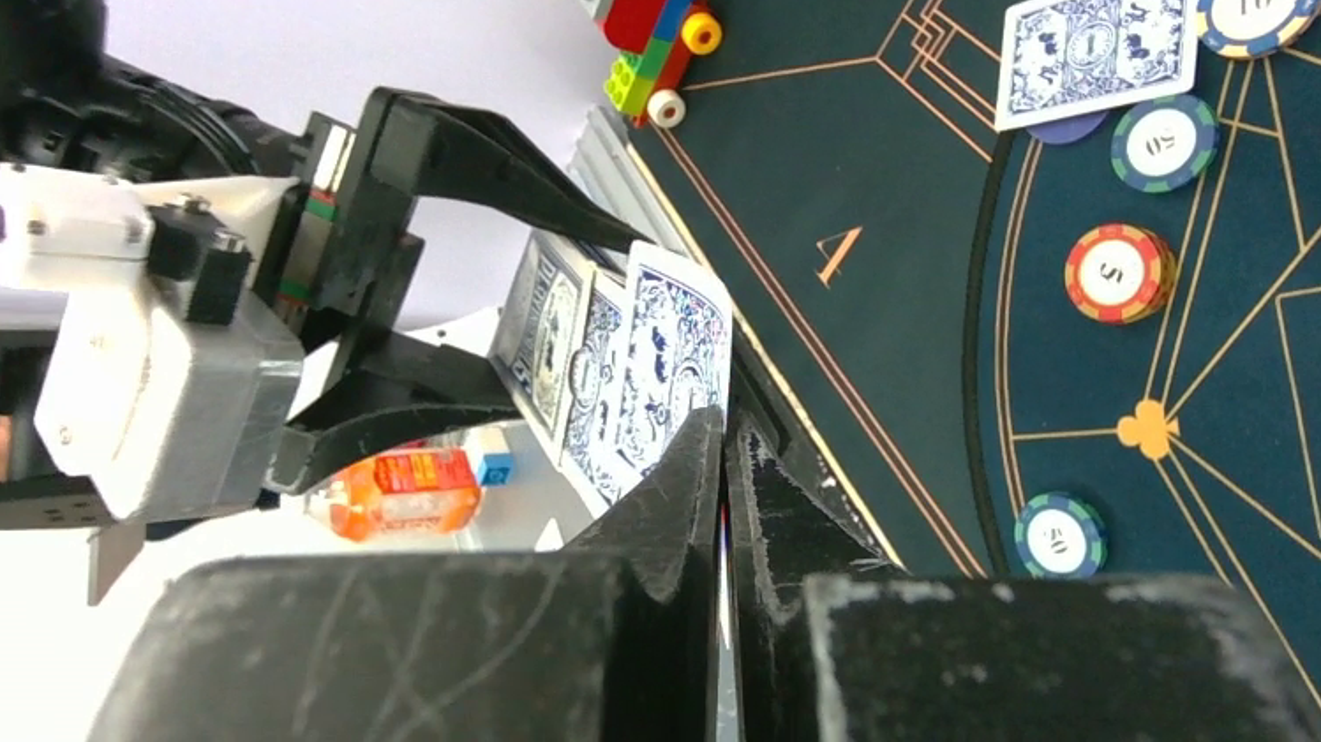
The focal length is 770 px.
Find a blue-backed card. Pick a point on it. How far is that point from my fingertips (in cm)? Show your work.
Where the fingertips would meet: pixel (722, 465), depth ≈ 14.8 cm
Blue-backed card: pixel (595, 372), depth ≈ 21.7 cm
Forward = object depth - fingertip depth = 21.7 - 14.8 = 6.9 cm
Right of the fingertips ≈ -3.7 cm
Down from the fingertips ≈ -1.4 cm
Straight-line distance = √(forward² + right² + down²) = √(6.9² + (-3.7)² + (-1.4)²) = 8.0 cm
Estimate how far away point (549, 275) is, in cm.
25.6
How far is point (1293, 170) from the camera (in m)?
0.278
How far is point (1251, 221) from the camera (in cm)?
28.9
